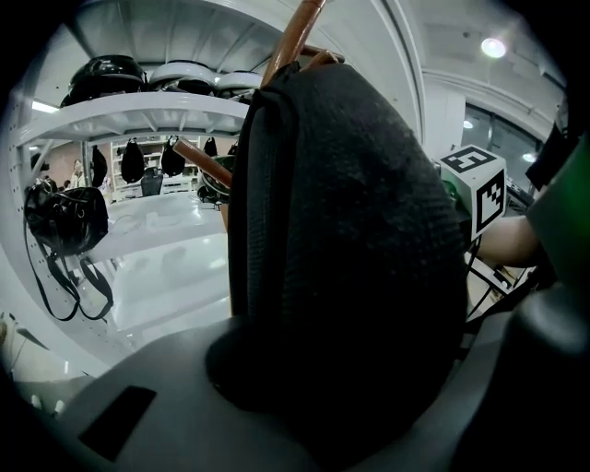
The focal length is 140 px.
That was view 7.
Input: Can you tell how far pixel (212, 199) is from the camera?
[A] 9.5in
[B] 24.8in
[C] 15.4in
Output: B
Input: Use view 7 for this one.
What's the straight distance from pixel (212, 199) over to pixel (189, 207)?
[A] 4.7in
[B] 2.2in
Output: A
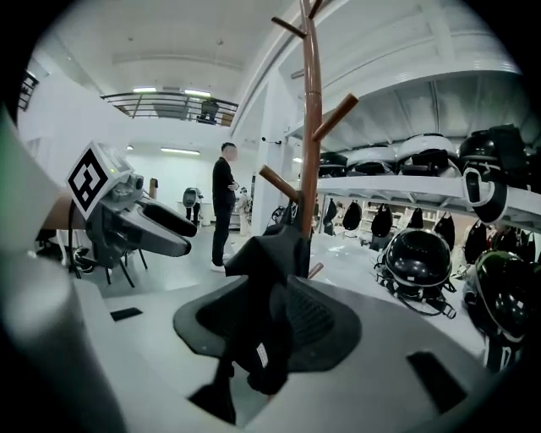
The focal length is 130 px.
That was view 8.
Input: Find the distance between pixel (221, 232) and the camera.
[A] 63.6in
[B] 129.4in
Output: A
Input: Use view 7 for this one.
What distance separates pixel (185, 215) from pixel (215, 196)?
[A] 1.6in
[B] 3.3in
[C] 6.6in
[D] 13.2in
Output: C
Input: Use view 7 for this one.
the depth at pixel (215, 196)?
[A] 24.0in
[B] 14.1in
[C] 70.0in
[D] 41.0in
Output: A
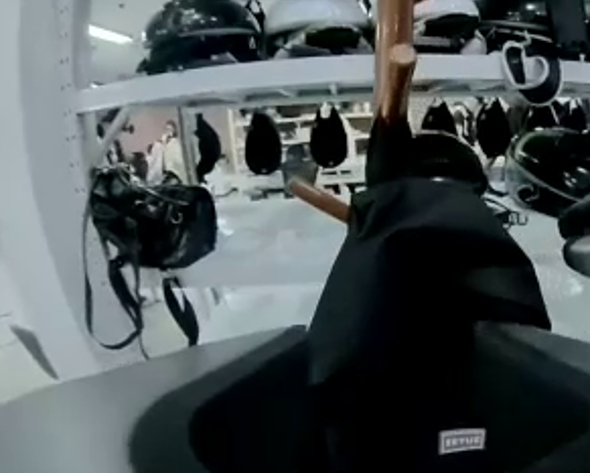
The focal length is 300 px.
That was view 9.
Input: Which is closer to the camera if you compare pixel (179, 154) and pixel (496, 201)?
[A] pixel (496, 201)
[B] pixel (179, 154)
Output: A
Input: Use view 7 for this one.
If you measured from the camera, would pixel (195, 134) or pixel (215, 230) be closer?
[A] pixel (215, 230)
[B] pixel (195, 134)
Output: A
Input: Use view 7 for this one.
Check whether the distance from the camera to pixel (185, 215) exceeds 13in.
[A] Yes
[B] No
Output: A
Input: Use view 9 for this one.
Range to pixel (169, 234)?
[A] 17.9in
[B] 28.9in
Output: B
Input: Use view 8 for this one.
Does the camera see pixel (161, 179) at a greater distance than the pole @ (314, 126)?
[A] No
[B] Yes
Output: B
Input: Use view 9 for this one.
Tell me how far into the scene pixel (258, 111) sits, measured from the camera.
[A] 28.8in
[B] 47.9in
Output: B
